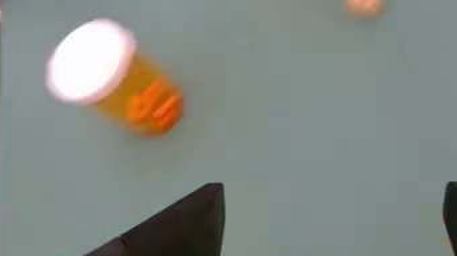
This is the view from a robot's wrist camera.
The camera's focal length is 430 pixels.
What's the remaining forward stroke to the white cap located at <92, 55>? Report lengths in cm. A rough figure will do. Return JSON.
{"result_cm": 12}
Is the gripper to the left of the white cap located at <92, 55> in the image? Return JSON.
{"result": false}
